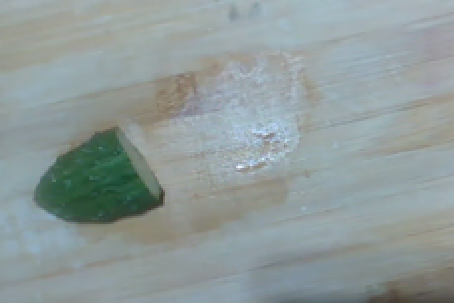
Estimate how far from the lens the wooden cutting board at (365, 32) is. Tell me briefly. Approximately 40.8 cm.
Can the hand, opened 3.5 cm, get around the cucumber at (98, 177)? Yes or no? no
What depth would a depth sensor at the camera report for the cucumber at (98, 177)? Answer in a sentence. I'd estimate 37.4 cm.
